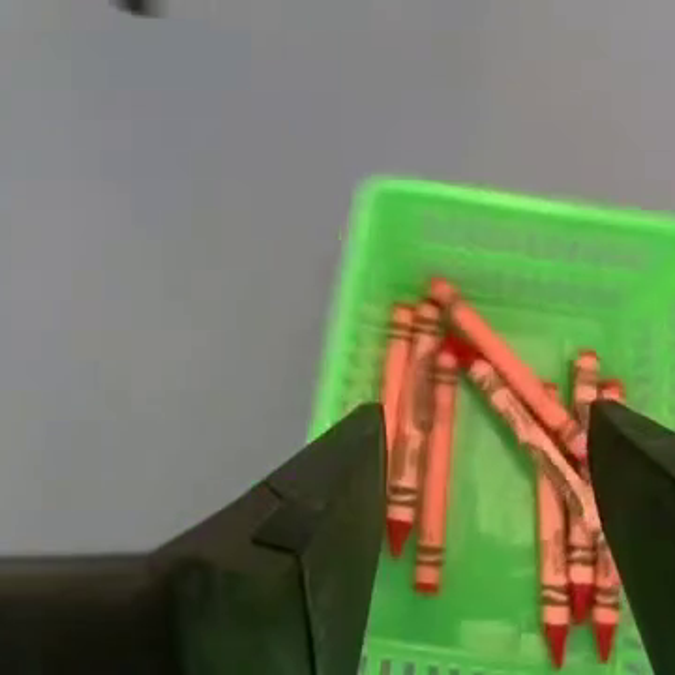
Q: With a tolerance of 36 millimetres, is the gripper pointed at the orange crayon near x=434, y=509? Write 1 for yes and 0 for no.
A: 0
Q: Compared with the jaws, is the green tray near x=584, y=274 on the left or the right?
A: Pretty sure it's right.
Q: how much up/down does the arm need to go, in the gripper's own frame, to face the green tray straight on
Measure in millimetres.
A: Should be 1 millimetre up.
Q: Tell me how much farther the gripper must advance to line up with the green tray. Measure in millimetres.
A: 110 millimetres in the pointing direction.
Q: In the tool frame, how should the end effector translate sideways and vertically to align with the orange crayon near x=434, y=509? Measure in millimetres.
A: Shift 9 millimetres left and 66 millimetres down.
